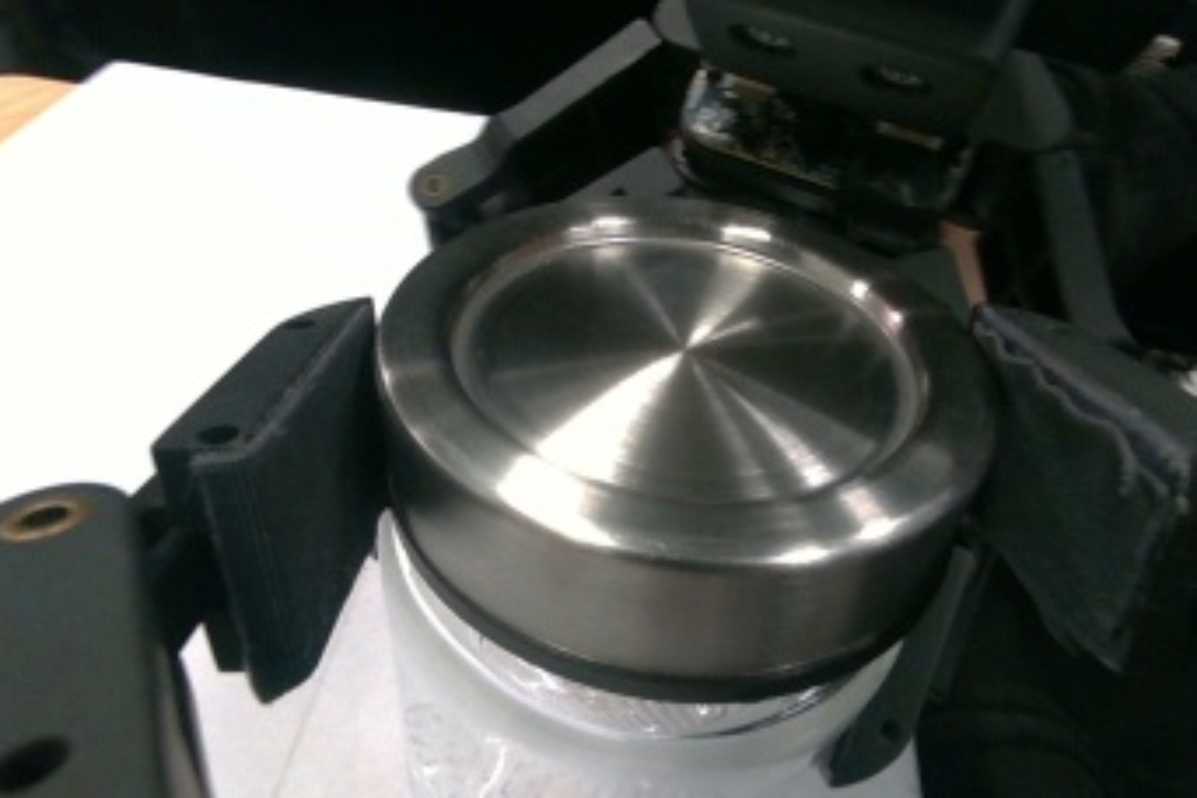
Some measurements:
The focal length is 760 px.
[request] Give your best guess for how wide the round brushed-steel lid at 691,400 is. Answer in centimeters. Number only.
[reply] 6.1
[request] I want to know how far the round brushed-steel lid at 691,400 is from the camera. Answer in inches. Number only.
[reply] 3.2
